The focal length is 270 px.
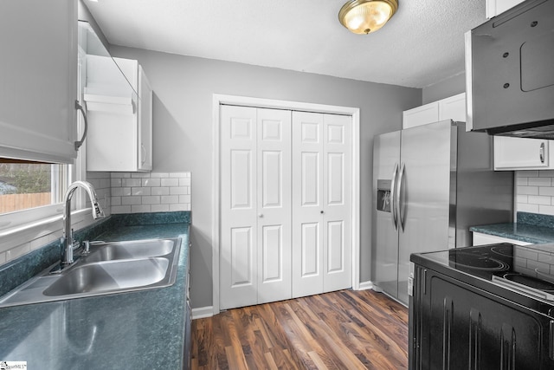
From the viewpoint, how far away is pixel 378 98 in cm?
317

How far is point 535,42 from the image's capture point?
30.7 inches

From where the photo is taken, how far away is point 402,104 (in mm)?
3283

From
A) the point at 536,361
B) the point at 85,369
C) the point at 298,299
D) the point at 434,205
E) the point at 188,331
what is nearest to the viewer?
the point at 85,369

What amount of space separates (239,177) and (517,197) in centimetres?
262

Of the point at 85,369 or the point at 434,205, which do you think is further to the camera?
the point at 434,205

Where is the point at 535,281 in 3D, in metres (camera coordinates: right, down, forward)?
(0.89, 0.33, 0.93)

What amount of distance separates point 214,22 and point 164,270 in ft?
5.68

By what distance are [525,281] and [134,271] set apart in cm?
163

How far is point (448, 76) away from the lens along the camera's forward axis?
9.67ft

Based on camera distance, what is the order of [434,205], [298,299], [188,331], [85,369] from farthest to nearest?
[298,299] → [434,205] → [188,331] → [85,369]

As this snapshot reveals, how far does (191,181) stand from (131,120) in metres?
0.85

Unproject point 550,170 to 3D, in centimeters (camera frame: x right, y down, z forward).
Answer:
(229, -12, 225)

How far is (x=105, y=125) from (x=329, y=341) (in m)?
2.24

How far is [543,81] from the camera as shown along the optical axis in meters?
0.76

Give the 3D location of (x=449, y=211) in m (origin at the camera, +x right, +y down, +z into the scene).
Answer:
(1.42, 0.22, 2.23)

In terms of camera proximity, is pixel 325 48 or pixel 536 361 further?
pixel 325 48

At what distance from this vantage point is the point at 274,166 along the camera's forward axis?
277 centimetres

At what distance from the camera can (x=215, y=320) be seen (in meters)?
2.46

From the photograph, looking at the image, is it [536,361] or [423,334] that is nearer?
[536,361]

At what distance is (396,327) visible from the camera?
2.33 m

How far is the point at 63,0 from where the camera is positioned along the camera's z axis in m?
0.75

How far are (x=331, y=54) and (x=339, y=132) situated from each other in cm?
86
